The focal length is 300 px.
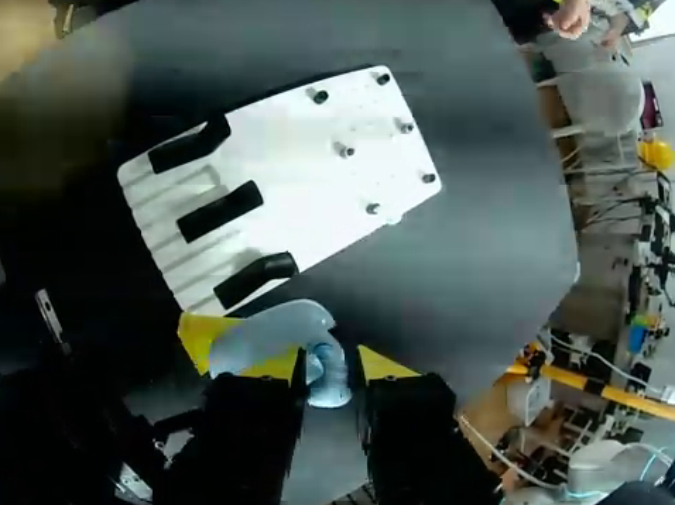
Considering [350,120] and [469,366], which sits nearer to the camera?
[350,120]

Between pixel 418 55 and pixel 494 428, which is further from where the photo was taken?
pixel 494 428

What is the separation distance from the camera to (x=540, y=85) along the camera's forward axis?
168.5 cm

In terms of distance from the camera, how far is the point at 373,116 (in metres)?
0.28

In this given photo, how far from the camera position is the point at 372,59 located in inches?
11.28

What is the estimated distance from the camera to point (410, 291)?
326 mm

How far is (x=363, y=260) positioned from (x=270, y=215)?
10.4cm

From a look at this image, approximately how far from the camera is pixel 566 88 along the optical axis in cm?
170.4

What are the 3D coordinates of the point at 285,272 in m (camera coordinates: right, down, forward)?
(-0.040, 0.016, 0.230)

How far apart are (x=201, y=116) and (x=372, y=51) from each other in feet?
0.67

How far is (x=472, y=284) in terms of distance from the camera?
36.7 centimetres

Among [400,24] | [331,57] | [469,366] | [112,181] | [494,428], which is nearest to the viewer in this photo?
[112,181]

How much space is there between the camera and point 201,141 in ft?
0.68

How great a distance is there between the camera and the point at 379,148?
0.953 ft

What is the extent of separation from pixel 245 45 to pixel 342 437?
1.451 feet

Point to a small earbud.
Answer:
(325, 374)

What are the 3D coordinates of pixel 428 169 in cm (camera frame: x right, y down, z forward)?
(10.3, -9.3, 31.7)

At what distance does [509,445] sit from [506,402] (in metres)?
0.41
